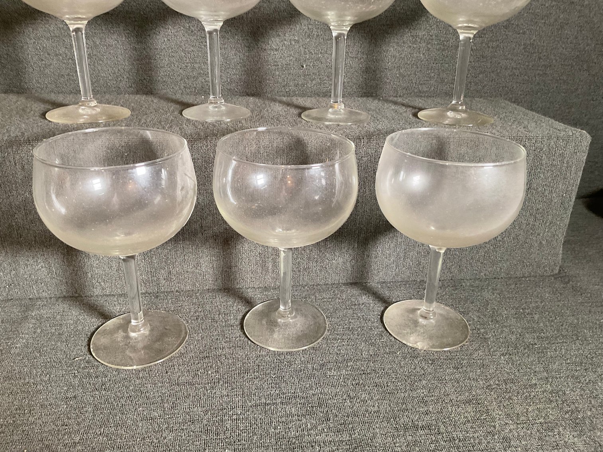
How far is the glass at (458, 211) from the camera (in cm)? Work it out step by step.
Edge pixels: (451, 129), (451, 349)
Physical size: about 18.5 cm
Apparent size = 349 - 129 = 220 px
Focal length: about 500 px
Distance = focal length * physical size / apparent size = 500 * 18.5 / 220 = 42.0 cm
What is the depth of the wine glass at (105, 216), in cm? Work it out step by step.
Edge pixels: (114, 127), (114, 367)
Physical size: about 18.8 cm
Apparent size = 367 - 127 = 240 px
Distance = focal length * physical size / apparent size = 500 * 18.8 / 240 = 39.2 cm
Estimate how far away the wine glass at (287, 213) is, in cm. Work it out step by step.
Edge pixels: (284, 126), (284, 351)
Physical size: about 18.8 cm
Apparent size = 351 - 126 = 225 px
Distance = focal length * physical size / apparent size = 500 * 18.8 / 225 = 41.8 cm
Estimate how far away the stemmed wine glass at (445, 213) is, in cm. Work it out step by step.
Edge pixels: (450, 129), (450, 349)
Physical size: about 18.4 cm
Apparent size = 349 - 129 = 220 px
Distance = focal length * physical size / apparent size = 500 * 18.4 / 220 = 41.8 cm
